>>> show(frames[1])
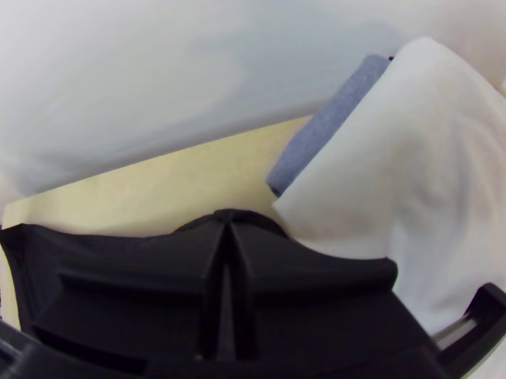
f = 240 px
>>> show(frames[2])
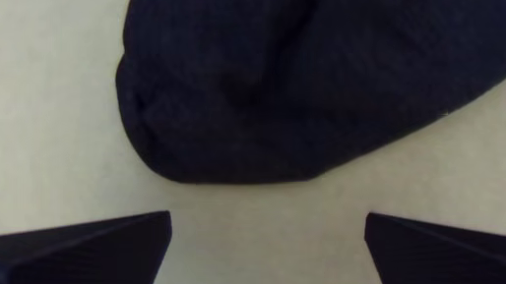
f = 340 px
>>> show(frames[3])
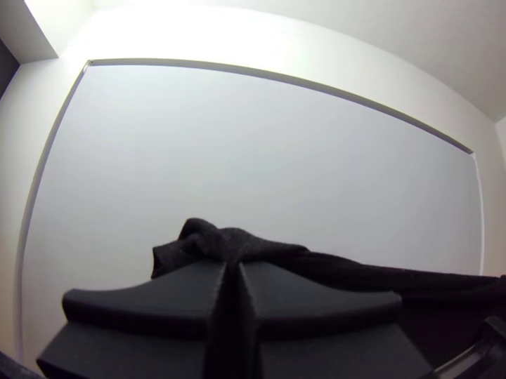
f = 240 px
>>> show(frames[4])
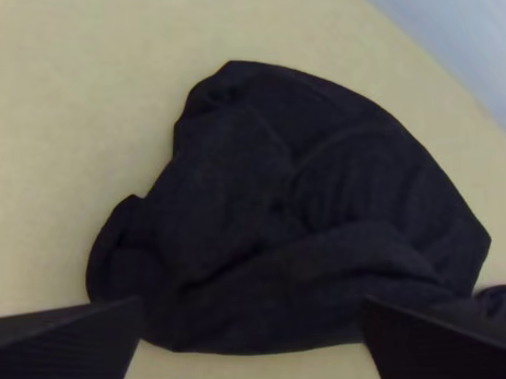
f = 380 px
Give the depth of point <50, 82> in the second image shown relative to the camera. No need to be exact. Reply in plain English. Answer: It's about 156 mm away.
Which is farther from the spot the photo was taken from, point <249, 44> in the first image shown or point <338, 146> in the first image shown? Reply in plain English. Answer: I think point <249, 44> in the first image shown.
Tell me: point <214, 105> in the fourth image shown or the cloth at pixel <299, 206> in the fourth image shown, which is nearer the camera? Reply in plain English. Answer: point <214, 105> in the fourth image shown
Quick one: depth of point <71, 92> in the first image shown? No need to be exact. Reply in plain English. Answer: 243 mm or so.
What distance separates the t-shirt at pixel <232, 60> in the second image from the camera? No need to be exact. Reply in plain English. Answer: It's roughly 125 mm from the lens.
